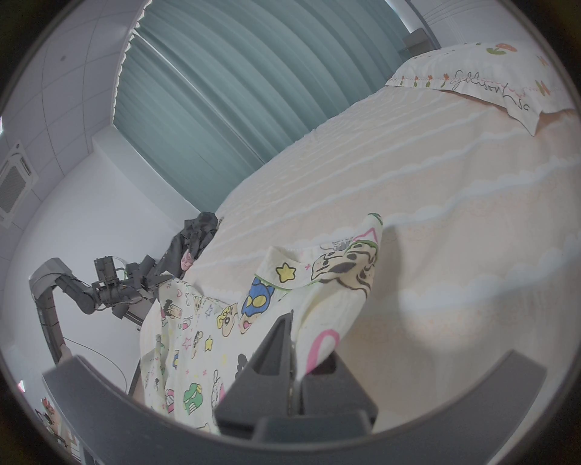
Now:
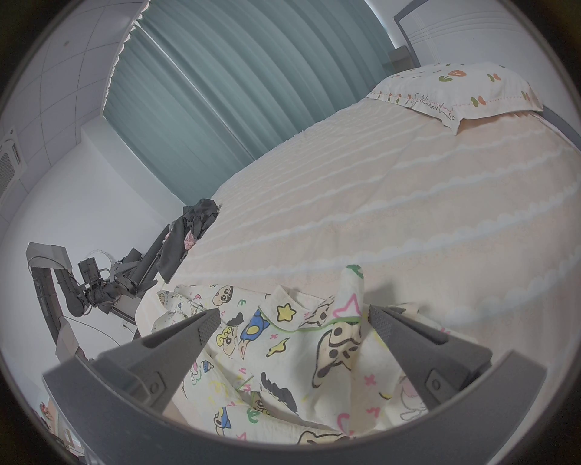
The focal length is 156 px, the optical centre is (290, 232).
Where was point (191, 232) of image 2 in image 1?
[188, 251]
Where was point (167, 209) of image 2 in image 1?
[180, 217]
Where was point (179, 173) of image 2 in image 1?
[191, 180]
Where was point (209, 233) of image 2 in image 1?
[204, 255]
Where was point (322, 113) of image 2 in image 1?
[335, 110]
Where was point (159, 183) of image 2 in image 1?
[173, 190]
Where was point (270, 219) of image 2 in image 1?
[252, 263]
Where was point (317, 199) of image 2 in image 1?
[317, 244]
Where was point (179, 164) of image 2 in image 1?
[190, 171]
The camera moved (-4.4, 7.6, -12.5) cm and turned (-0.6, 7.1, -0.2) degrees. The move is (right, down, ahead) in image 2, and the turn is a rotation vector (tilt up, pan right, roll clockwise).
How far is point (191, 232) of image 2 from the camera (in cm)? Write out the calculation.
In image 1: (188, 251)
Lens distortion: too large to triangulate
Estimated depth ≈ 69.2 cm
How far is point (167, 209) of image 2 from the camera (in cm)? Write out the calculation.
In image 1: (180, 217)
Lens distortion: too large to triangulate
Estimated depth ≈ 208.9 cm
